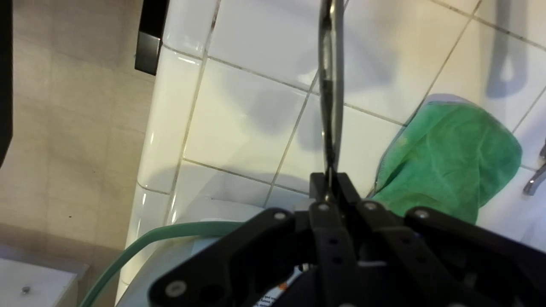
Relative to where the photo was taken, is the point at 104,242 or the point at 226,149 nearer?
the point at 226,149

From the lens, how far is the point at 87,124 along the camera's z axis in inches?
51.67

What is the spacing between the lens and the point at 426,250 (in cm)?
9.3

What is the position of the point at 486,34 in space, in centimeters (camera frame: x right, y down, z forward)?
(19.5, -11.2, 29.0)

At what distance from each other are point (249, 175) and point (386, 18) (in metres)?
0.21

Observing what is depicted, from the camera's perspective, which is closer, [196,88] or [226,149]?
[196,88]

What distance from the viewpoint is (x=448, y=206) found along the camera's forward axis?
0.36 m

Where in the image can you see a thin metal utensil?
[330, 81]

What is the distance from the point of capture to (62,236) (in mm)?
1596

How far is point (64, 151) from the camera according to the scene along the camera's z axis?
4.497 ft

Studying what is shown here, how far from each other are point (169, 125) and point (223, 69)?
0.08m

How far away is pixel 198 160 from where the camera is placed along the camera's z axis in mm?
338

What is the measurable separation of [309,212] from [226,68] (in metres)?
0.21

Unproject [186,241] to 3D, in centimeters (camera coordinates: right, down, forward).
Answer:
(-8.2, 7.9, 28.8)

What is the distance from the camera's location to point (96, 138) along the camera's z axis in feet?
4.41

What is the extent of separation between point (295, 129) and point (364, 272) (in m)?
0.24

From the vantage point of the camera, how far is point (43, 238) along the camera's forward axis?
159.8 centimetres

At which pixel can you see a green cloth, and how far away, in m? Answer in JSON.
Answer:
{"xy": [452, 157], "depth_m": 0.334}

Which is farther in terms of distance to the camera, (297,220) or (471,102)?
(471,102)
